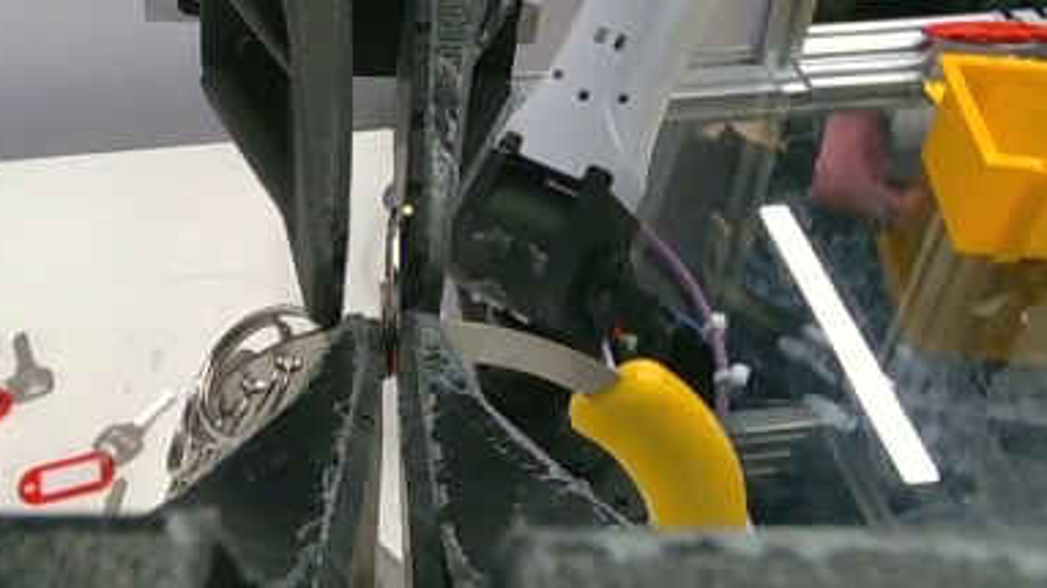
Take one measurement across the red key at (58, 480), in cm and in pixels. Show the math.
Physical span ≈ 4.8 cm
Edges: (19, 491), (114, 466)
Span in the image = √((114 - 19)² + (491 - 466)²) = 98 px
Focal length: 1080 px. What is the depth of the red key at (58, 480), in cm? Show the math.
Depth = focal length × physical span / span in the image = 1080 × 4.8 / 98 = 52.9 cm
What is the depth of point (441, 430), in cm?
10.0
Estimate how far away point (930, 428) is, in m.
0.563
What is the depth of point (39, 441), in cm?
56.5
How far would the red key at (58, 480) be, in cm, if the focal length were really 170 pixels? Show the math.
Depth = focal length × physical span / span in the image = 170 × 4.8 / 98 = 8.3 cm
